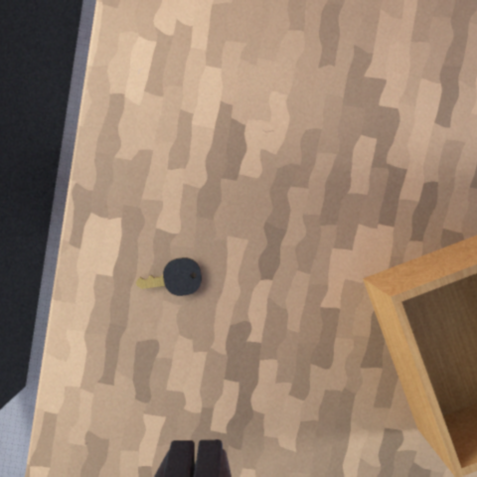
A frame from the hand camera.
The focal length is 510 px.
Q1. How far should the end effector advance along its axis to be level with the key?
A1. 0.209 metres.

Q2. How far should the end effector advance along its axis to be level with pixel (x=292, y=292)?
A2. 0.213 metres.

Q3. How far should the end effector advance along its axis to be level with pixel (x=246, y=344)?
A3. 0.213 metres.

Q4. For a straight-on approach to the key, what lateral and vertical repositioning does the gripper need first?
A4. Left: 0.028 metres, then up: 0.011 metres.

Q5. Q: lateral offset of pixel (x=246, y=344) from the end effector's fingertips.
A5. Right: 0.018 metres.

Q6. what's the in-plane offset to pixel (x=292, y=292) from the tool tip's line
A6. Right: 0.048 metres, then up: 0.001 metres.

